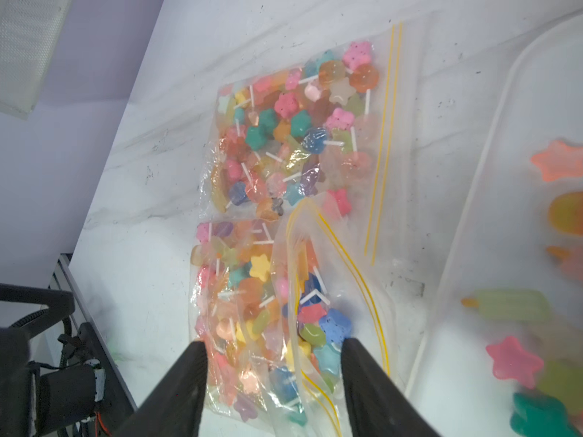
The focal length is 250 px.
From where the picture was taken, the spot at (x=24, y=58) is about 28 cm away.
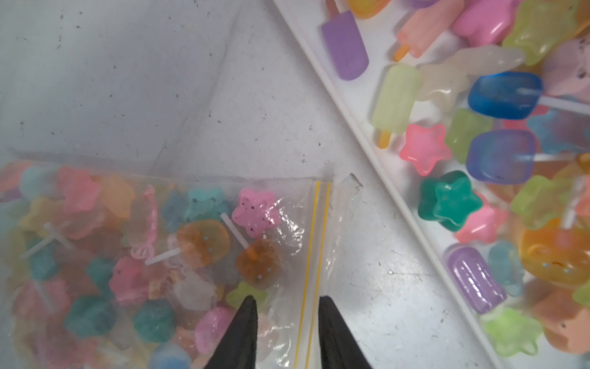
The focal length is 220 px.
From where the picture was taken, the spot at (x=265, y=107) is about 11 cm away.
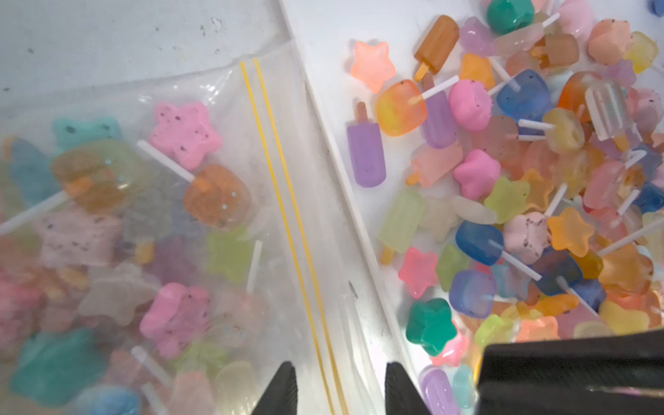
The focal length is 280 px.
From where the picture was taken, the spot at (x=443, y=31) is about 14 cm away.
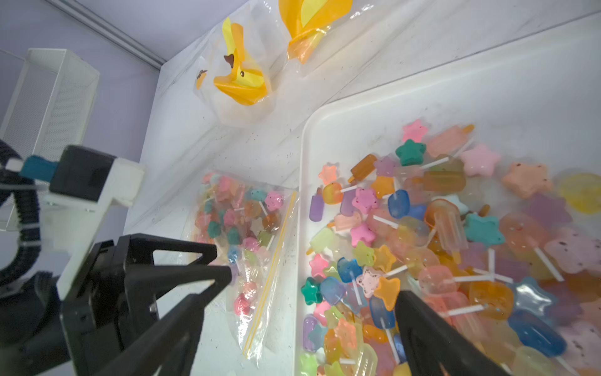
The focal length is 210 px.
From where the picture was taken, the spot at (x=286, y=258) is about 25 cm away.
